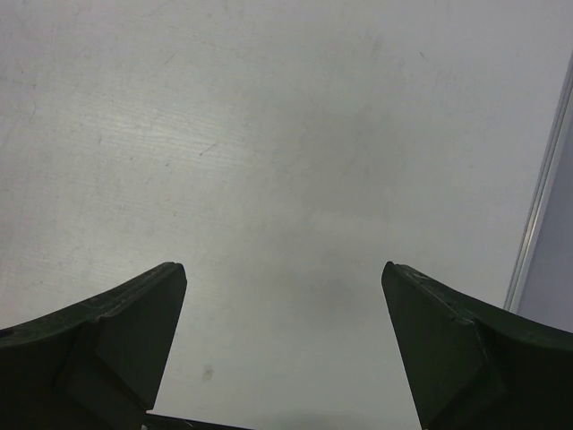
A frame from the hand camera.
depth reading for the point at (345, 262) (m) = 0.40
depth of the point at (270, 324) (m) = 0.39
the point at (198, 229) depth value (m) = 0.38
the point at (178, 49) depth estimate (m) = 0.36
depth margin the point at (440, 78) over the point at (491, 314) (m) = 0.31
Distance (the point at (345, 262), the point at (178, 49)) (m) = 0.29
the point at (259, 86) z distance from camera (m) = 0.37
